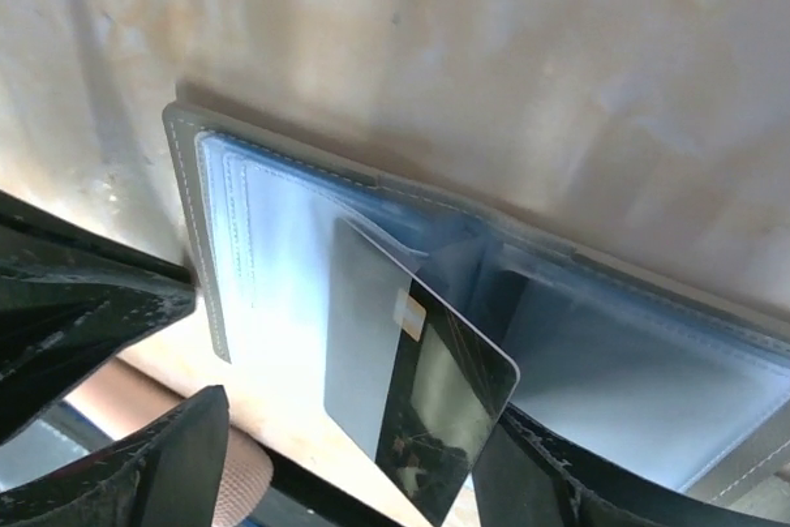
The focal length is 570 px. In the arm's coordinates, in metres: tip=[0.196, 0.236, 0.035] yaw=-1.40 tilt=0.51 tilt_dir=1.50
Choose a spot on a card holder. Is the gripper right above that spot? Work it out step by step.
Card holder: pixel (692, 388)
Spot straight below the gripper: (356, 379)
Error right in the image ≈ 0.073 m
Error up in the image ≈ 0.032 m
Image right, in the arm's axes = (cos(yaw), sin(yaw)) = (cos(-1.40), sin(-1.40)) = (0.170, -0.985)
Image up, in the arm's axes = (-sin(yaw), cos(yaw)) = (0.985, 0.170)
Move = error right × image right + error up × image up = 0.073 × (0.170, -0.985) + 0.032 × (0.985, 0.170) = (0.044, -0.066) m
New position = tip + move = (0.196, 0.236) + (0.044, -0.066) = (0.240, 0.170) m
Distance to move = √(0.044² + (-0.066)²) = 0.079 m
Lined up (within 0.02 m)? 0.079 ≥ 0.02, so no
